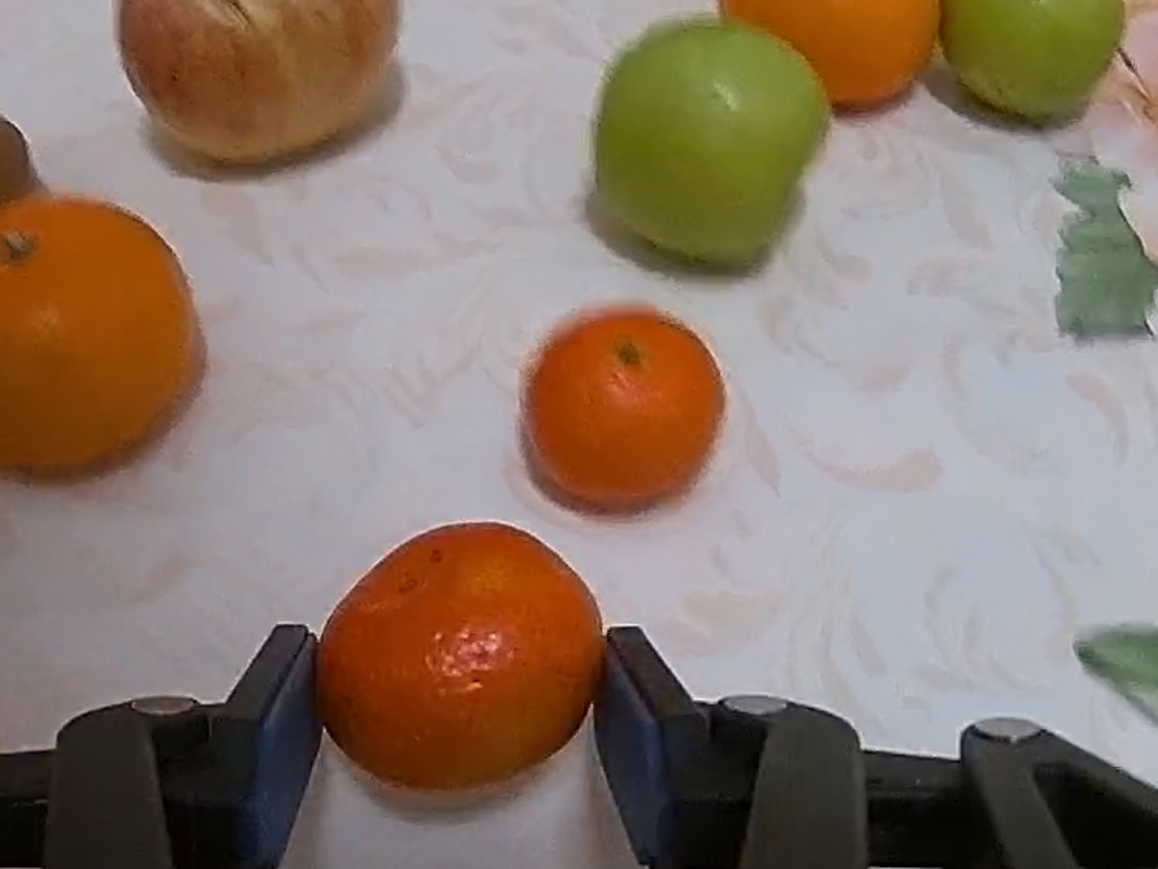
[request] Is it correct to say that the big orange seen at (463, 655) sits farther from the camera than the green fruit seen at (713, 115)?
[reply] no
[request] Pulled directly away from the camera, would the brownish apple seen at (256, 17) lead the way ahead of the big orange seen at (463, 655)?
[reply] yes
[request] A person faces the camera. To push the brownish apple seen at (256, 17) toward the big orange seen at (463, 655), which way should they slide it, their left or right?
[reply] left
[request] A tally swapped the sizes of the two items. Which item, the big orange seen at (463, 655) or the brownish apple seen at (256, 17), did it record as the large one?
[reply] the big orange
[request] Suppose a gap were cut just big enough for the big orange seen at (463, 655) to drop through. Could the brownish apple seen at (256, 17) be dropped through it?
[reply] no
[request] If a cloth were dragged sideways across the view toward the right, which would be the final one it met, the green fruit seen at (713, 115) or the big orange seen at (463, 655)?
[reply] the green fruit
